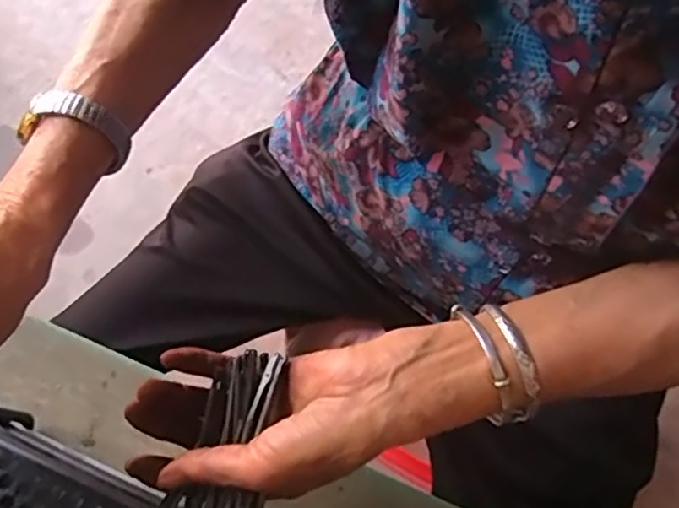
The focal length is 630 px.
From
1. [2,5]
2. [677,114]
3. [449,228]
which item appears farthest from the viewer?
[2,5]

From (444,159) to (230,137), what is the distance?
3.171 feet

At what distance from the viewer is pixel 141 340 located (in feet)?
1.78

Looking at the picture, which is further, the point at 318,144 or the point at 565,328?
the point at 318,144

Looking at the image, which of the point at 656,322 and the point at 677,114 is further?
the point at 656,322

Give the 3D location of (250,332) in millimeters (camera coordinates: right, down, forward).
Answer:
(-81, 71, 570)

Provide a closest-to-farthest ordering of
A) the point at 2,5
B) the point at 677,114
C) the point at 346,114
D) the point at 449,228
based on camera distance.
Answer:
the point at 677,114
the point at 449,228
the point at 346,114
the point at 2,5

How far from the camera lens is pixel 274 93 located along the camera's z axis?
1288mm

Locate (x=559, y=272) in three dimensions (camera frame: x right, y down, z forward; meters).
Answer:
(0.137, 0.012, 0.395)

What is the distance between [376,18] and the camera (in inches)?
14.37

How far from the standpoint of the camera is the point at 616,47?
0.782 feet

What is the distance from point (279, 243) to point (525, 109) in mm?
312

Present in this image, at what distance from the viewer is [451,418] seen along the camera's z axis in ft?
0.99

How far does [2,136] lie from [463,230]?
1.19 m

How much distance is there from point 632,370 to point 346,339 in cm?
30.3

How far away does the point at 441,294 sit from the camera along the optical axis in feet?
1.51

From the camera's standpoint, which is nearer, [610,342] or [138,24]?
[610,342]

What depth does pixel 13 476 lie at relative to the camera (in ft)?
1.14

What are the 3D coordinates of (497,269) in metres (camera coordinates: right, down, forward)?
(0.102, 0.010, 0.409)

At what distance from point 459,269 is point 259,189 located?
21.4 centimetres

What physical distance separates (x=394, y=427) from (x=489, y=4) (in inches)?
7.65

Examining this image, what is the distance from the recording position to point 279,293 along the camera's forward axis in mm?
573

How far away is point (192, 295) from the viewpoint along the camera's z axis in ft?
1.83
